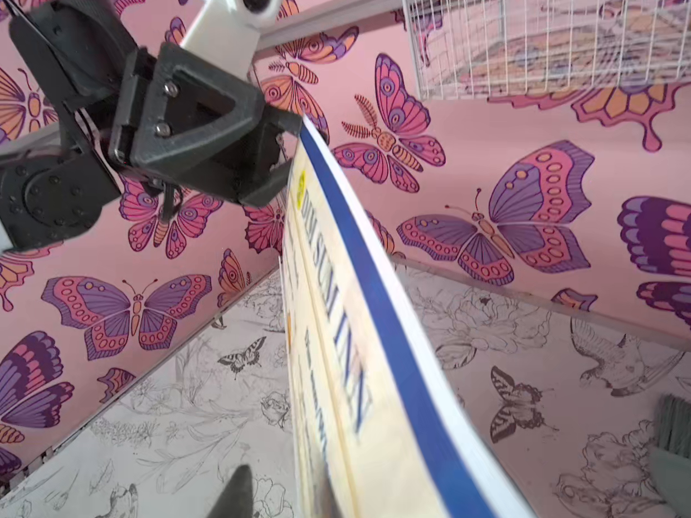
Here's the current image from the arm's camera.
Prompt: Give the depth of the point at (642, 233) relative to the camera. Reply in plain English.
Response: From where the picture was taken, the point at (642, 233) is about 44.9 cm away.

Prompt: How far is the point at (582, 236) from me, looking through this camera? Reply in plain English.
Response: The estimated depth of the point at (582, 236) from the camera is 49.6 cm.

Prompt: How far away does the point at (449, 123) sit from the point where this was shot? Reply in plain English.
Response: The point at (449, 123) appears at a camera distance of 53.7 cm.

Prompt: Give me the depth of the point at (225, 431). Reply in plain English.
Response: The z-distance from the camera to the point at (225, 431) is 51.8 cm.

Prompt: I need to know if the point at (587, 223) is closer than 20 cm to the camera. Reply YES or NO.
Response: NO.

Prompt: depth from camera for the point at (394, 133)
Reply in plain English.
Response: Seen from the camera, the point at (394, 133) lies at a depth of 61.1 cm.

Prompt: What's the range from the camera to the point at (309, 236)? Reply in plain English.
Response: The point at (309, 236) is at a depth of 13.8 cm.

